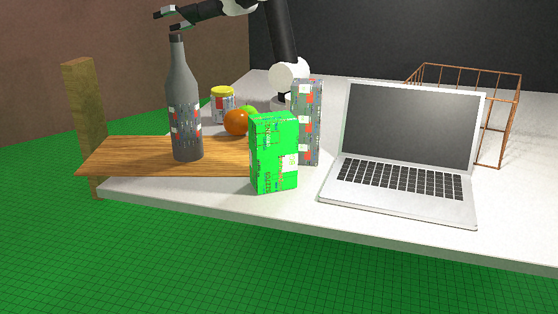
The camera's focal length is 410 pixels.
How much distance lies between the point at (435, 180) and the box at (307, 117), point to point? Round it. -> 12 inches.
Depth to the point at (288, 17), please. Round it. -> 48 inches.
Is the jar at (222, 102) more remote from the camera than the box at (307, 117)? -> Yes.
